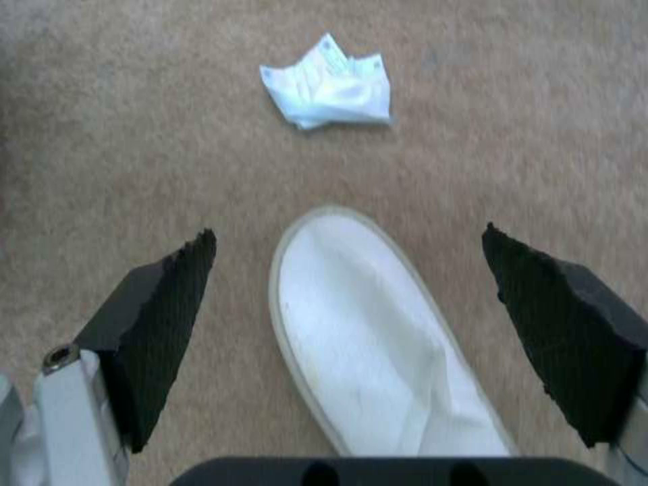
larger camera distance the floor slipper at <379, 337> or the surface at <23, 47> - the surface at <23, 47>
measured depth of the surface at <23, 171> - 30.7 centimetres
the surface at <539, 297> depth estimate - 9.6 centimetres
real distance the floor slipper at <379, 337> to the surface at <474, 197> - 15.7 centimetres
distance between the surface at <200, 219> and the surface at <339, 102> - 15.7 centimetres
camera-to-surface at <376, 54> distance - 37.3 centimetres
